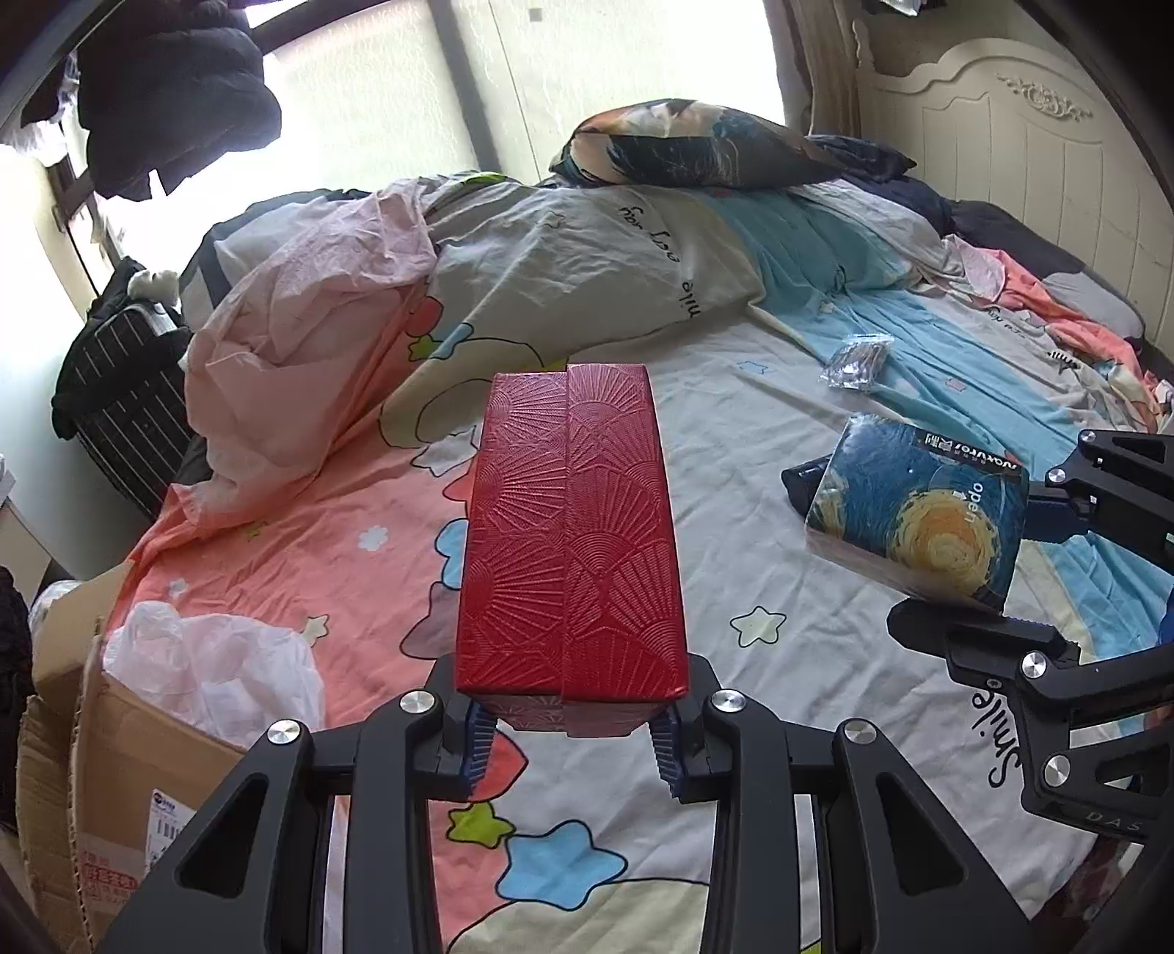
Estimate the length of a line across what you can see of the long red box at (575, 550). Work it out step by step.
Physical size ≈ 3.3 cm
Edges: (466, 550), (675, 550)
Size in the image = 675 - 466 = 209 px
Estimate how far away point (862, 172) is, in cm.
53.4
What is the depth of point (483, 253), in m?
0.432
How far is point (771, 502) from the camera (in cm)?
29.9
